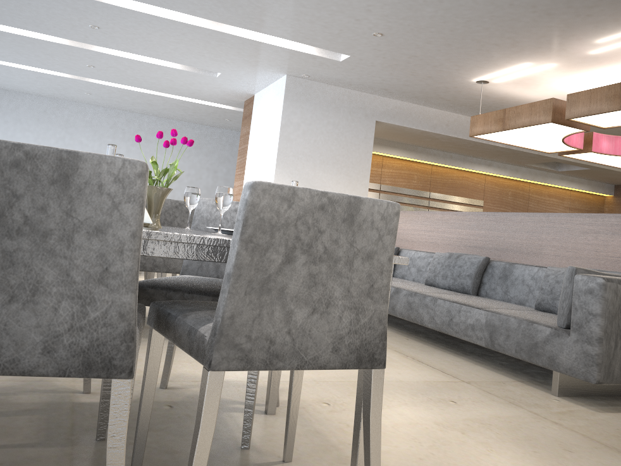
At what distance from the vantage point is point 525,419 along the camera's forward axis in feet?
7.89

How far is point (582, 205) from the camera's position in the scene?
33.3 ft

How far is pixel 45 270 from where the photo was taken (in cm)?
94

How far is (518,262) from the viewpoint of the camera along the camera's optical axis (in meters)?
4.23

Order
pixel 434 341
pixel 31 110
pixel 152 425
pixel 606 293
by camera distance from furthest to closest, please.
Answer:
pixel 31 110 → pixel 434 341 → pixel 606 293 → pixel 152 425

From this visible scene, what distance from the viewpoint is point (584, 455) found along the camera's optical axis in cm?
205

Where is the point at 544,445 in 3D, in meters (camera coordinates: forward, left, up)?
(2.10, -0.85, -0.77)

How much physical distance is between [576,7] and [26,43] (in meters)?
5.89

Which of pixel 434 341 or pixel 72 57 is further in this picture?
pixel 72 57

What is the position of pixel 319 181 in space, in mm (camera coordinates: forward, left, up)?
(6717, -111, 619)

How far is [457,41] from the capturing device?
482 cm

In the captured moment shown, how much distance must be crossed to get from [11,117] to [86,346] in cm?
989

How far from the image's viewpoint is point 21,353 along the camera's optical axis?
94 cm

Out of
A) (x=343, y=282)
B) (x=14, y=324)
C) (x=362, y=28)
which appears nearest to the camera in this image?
(x=14, y=324)

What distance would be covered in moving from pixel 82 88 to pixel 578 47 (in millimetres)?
7089

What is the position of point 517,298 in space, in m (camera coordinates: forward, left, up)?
(3.93, -1.44, -0.45)

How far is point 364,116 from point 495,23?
8.89ft

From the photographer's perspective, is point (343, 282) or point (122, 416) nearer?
point (122, 416)

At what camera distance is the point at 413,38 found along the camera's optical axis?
4.86 meters

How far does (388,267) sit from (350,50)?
14.8 feet

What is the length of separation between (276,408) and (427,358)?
62.4 inches

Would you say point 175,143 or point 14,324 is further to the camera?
point 175,143

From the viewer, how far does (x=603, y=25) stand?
4.15 meters
